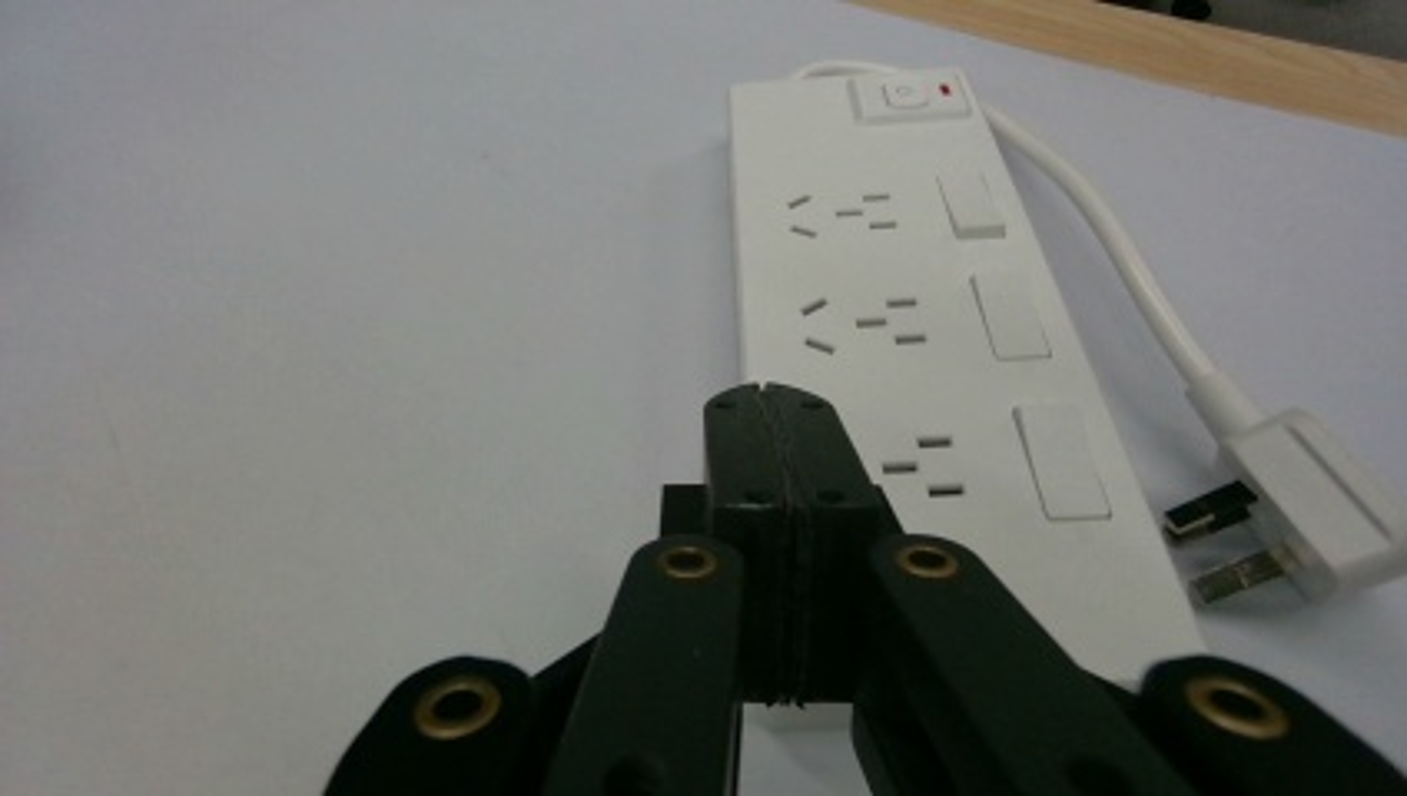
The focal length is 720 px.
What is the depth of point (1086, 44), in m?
0.35
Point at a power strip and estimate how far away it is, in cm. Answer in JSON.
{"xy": [900, 316], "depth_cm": 19.1}
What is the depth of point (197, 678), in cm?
17.3
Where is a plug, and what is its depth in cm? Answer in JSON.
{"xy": [1325, 519], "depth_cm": 14.3}
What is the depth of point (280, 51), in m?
0.36
